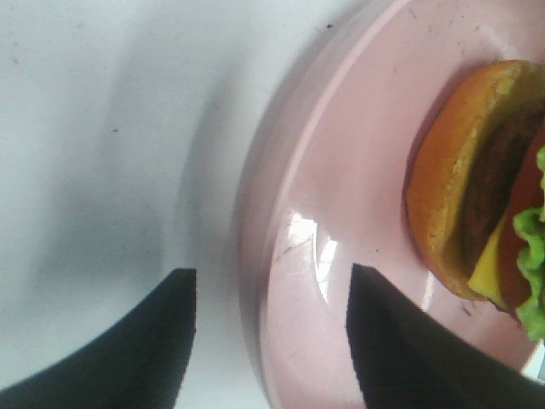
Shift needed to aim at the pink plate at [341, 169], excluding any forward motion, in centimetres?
In the plane perpendicular to the gripper's axis, the tool must move to align with the pink plate at [341, 169] by 2.8 centimetres right and 2.0 centimetres up.

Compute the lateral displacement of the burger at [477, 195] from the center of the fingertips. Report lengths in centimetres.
The lateral offset of the burger at [477, 195] from the gripper fingertips is 7.6 centimetres right.

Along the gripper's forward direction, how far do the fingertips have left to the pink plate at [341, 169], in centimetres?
In the gripper's forward direction, the gap from the tips to the pink plate at [341, 169] measures 5.5 centimetres.

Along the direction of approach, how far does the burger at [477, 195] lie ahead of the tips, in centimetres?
Moving straight along its axis, the tool tip reaches the level of the burger at [477, 195] after 4.4 centimetres.

